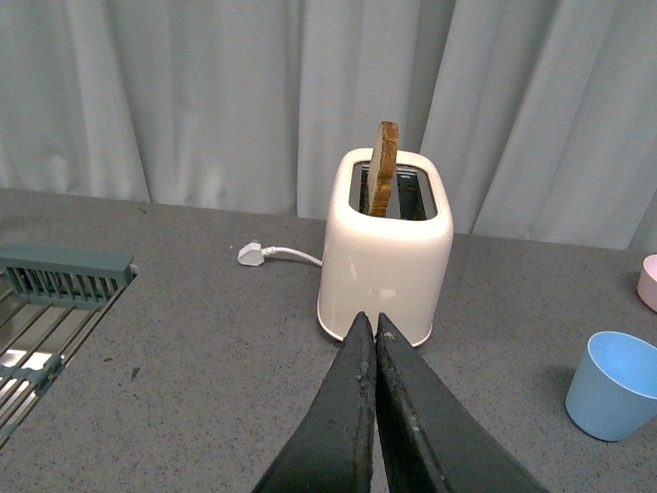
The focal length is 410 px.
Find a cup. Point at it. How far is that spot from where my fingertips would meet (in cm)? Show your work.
Where the fingertips would meet: pixel (369, 327), depth ≈ 10.2 cm
Cup: pixel (612, 394), depth ≈ 35.9 cm
Ahead = object depth − fingertip depth = 35.9 − 10.2 = 25.7 cm
Right of the fingertips ≈ 24.2 cm
Down from the fingertips ≈ 10.7 cm
Straight-line distance = √(ahead² + right² + down²) = √(25.7² + 24.2² + 10.7²) = 36.9 cm
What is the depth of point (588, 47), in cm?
53.1
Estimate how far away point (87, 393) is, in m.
0.405
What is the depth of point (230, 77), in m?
0.610
